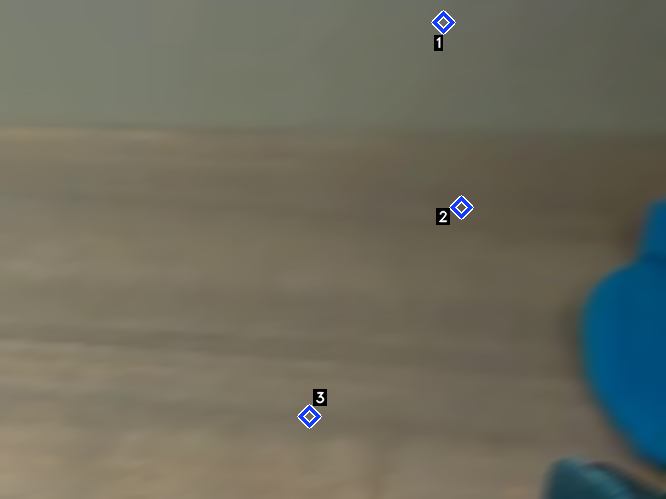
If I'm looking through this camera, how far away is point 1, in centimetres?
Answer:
around 60.1cm
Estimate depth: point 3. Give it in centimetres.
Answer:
around 39.6cm
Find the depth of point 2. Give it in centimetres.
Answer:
around 56.1cm
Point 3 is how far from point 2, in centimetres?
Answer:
around 20.2cm
